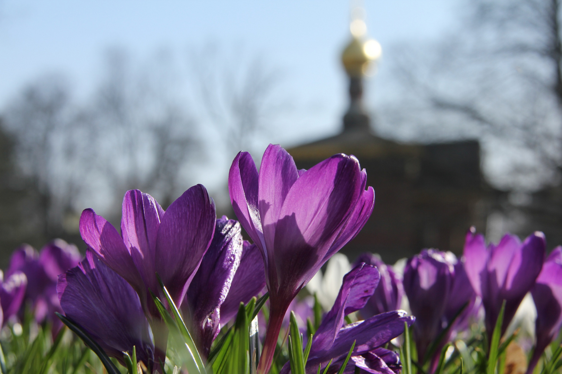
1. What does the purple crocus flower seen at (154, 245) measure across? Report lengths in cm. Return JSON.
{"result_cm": 4.7}
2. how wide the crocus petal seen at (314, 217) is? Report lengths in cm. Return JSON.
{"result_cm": 2.3}
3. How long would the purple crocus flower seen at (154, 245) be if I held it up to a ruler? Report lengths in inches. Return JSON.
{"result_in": 2.6}
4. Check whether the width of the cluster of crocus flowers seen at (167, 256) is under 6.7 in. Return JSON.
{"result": true}
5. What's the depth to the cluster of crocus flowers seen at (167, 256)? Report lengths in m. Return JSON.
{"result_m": 0.241}
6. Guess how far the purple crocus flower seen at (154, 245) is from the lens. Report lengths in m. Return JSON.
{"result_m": 0.242}
